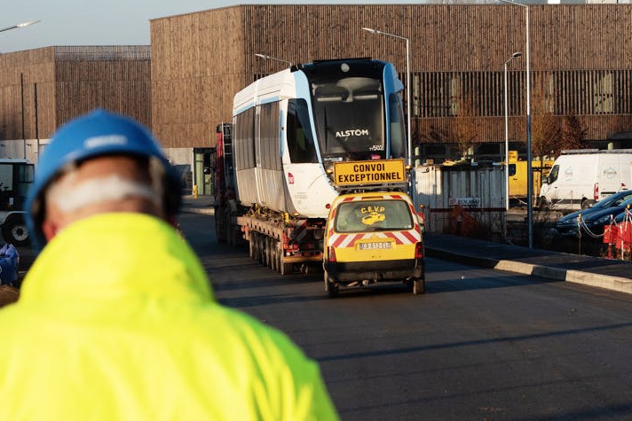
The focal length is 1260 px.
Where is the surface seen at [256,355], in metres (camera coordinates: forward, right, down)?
(2.12, -0.10, 0.25)

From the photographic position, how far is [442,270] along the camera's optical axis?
28279 millimetres

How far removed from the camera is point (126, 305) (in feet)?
6.89

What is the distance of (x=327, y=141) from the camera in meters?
26.4

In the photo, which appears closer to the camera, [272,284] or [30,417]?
[30,417]

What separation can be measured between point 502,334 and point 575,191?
43.3 meters

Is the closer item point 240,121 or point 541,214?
point 240,121

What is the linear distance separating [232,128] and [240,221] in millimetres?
6229

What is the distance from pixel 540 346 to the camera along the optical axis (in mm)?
14726

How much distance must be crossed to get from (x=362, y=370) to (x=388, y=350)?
1627 mm

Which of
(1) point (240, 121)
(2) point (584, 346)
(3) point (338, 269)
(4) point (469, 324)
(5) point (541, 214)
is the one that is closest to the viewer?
(2) point (584, 346)

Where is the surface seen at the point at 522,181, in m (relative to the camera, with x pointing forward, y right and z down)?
(66.74, 10.97, -1.56)

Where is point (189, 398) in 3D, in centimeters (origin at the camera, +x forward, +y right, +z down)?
(207, -21, 31)

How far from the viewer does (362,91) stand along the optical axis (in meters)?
26.7

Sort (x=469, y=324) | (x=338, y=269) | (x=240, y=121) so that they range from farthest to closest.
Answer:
(x=240, y=121) > (x=338, y=269) > (x=469, y=324)

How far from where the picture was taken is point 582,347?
14.6m

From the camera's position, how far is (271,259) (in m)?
29.5

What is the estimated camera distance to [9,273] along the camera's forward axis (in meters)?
21.6

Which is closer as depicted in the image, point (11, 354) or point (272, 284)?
point (11, 354)

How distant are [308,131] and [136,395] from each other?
24615 millimetres

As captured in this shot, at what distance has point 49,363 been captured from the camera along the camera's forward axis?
2.08m

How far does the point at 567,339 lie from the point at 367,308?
5.32 m

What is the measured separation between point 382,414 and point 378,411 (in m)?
0.12
